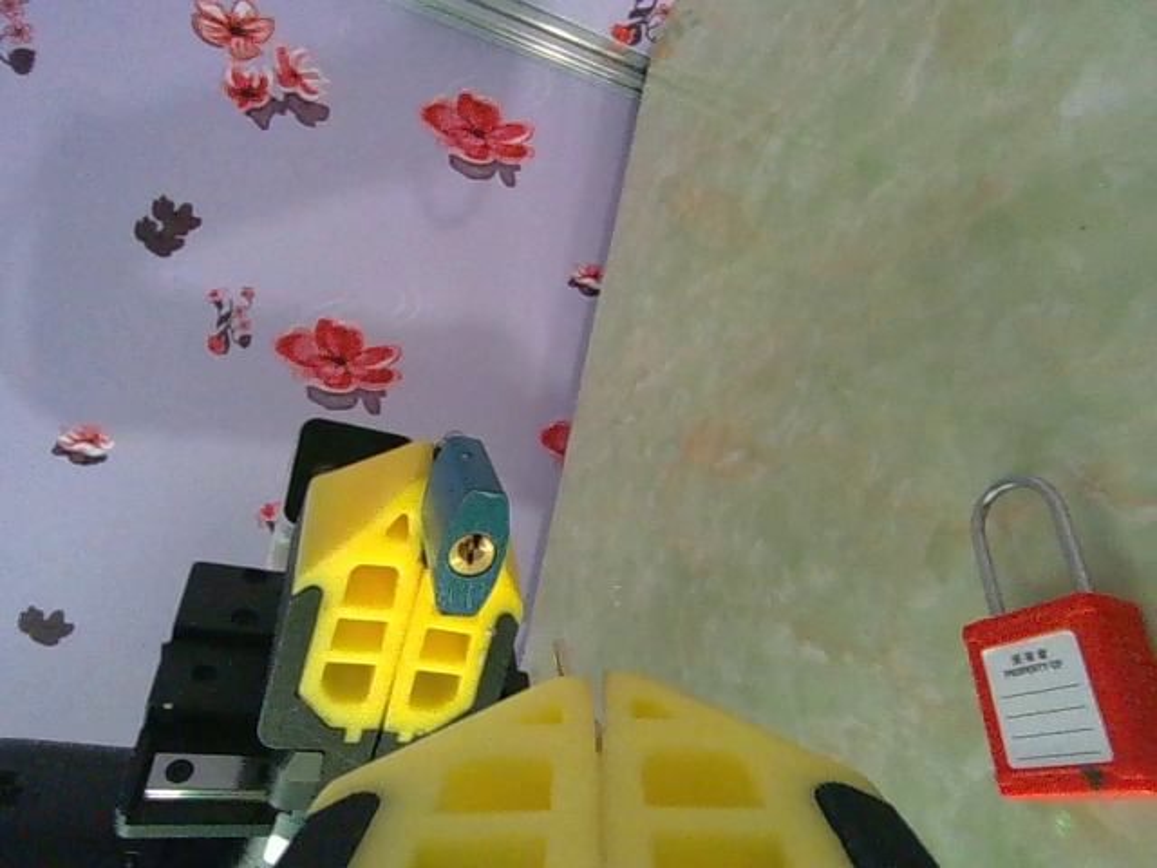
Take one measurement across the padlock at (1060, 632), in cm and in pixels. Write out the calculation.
Actual size ≈ 7.9 cm
Endpoints: (1060, 496), (1060, 798)
Apparent size = 798 - 496 = 302 px
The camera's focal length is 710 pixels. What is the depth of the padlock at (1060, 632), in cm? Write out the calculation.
Depth = focal length * actual size / apparent size = 710 * 7.9 / 302 = 18.6 cm
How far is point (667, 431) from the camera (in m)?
0.469
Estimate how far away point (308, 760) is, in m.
0.156
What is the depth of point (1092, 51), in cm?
22.7
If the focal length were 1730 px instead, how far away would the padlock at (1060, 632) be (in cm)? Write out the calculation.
Depth = focal length * actual size / apparent size = 1730 * 7.9 / 302 = 45.3 cm
